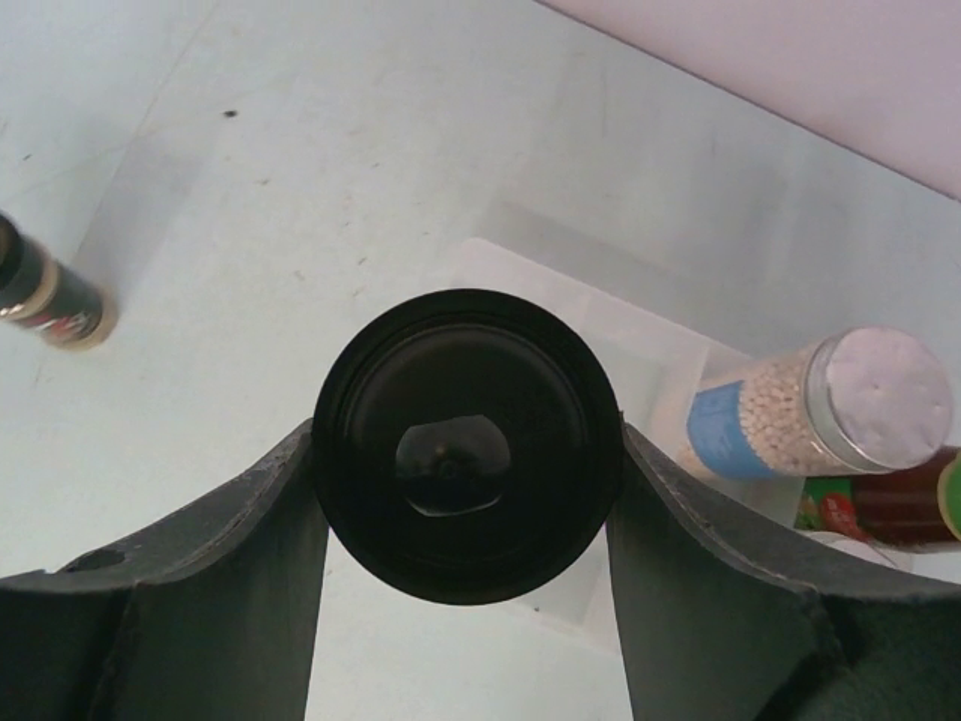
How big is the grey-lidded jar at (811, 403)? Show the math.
True span ~ 11.7 cm
Edge pixels: (690, 411), (950, 395)
Apparent span = sqrt((950 - 690)**2 + (411 - 395)**2) = 260 px
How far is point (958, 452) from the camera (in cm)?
27.4
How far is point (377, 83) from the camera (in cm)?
41.0
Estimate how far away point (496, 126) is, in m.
0.42
